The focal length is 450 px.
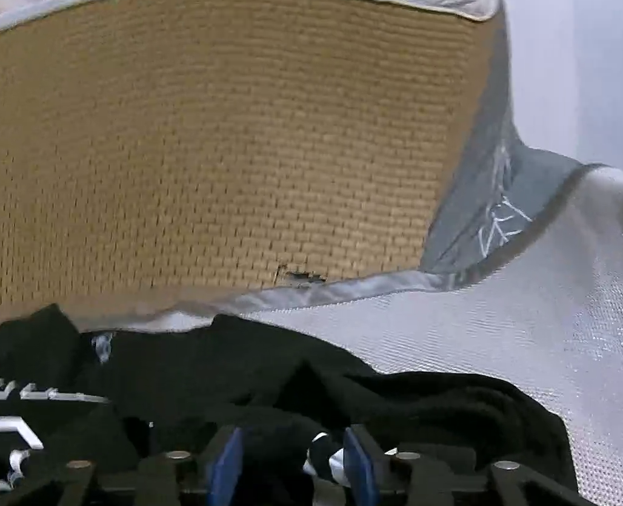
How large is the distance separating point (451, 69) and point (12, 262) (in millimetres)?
597

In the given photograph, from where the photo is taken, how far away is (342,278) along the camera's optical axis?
1.721 ft

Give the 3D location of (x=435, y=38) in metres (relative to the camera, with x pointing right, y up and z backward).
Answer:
(0.150, 0.265, -0.502)

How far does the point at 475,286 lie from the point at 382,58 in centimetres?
28.3

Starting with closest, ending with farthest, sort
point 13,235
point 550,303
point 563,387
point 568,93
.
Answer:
point 563,387, point 550,303, point 13,235, point 568,93

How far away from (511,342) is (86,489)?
38.8 cm

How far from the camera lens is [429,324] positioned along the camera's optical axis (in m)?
0.446

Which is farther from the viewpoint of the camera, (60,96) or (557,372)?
(60,96)

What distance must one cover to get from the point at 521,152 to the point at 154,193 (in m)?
0.470

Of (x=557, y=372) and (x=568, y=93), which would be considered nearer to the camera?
(x=557, y=372)

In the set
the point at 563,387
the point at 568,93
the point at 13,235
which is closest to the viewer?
the point at 563,387

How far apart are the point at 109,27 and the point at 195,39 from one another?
10.9 centimetres

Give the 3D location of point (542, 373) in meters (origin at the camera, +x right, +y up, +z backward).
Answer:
(0.193, -0.091, -0.337)

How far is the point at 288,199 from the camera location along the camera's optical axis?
0.519 m

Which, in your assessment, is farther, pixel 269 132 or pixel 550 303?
pixel 269 132

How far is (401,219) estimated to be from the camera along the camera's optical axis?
53.2 centimetres

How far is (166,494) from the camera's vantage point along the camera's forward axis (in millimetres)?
69

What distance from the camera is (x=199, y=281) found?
1.687ft

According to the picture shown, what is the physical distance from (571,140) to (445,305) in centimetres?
47.2

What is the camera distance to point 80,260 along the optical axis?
50.8 centimetres

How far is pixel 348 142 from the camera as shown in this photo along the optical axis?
20.63 inches

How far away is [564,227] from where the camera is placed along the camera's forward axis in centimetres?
43.7

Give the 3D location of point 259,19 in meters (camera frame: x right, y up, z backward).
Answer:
(-0.055, 0.277, -0.486)
